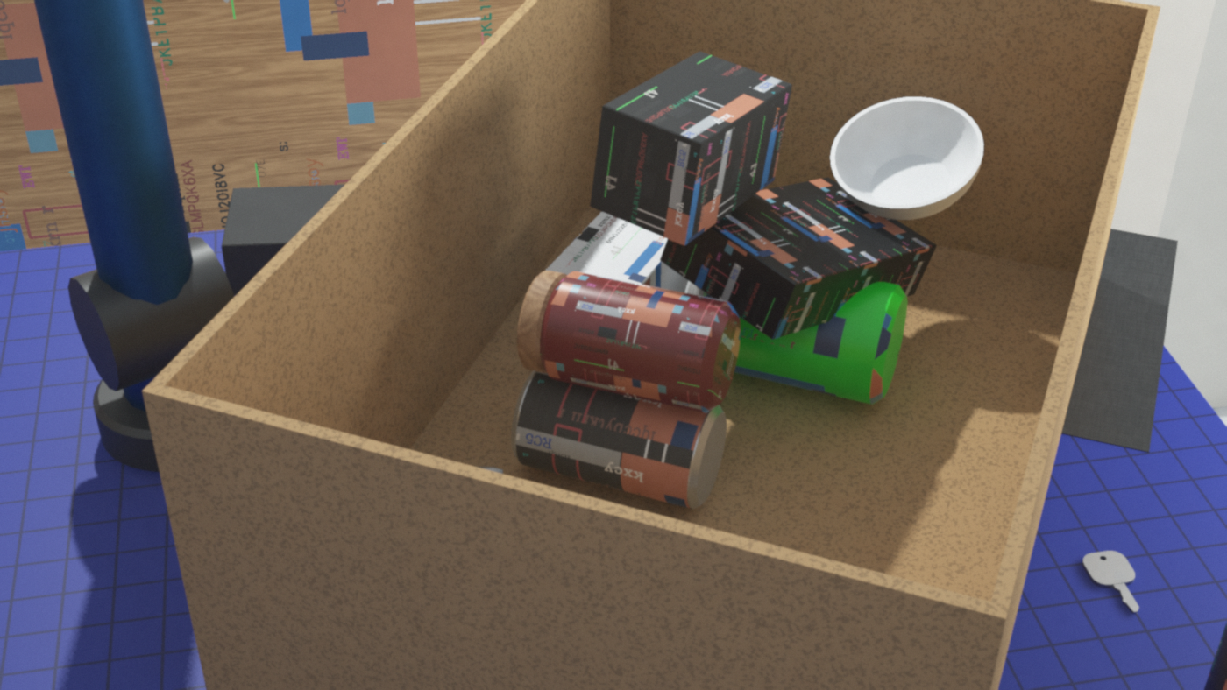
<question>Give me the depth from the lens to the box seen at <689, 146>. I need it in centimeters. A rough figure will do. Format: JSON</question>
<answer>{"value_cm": 96}</answer>
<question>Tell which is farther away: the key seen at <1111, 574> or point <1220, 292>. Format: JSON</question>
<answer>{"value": "point <1220, 292>"}</answer>
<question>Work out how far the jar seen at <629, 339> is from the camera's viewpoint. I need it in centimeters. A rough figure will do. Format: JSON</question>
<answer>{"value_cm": 95}</answer>
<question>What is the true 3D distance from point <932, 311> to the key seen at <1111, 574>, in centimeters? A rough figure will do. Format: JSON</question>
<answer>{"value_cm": 28}</answer>
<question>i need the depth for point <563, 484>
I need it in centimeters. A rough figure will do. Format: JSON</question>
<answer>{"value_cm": 103}</answer>
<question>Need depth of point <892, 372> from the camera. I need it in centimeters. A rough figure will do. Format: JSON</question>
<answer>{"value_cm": 110}</answer>
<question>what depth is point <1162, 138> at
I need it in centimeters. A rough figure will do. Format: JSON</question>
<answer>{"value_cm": 211}</answer>
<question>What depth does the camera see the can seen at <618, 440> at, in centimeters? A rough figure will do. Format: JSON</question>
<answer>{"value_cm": 98}</answer>
